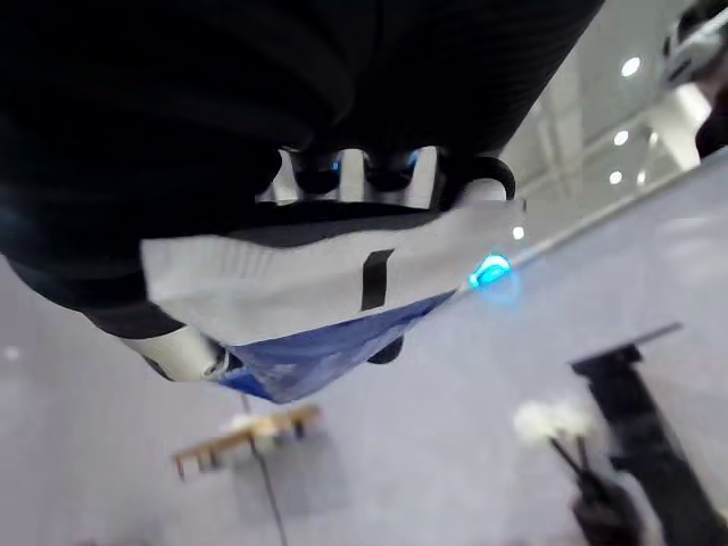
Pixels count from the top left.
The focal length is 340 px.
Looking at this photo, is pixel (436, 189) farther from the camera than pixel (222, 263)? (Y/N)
Y
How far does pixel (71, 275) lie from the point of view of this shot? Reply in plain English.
The depth is 6.1 cm.
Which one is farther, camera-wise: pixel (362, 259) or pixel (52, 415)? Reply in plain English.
I'd go with pixel (52, 415).
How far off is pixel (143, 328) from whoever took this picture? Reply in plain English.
About 7.9 cm from the camera.
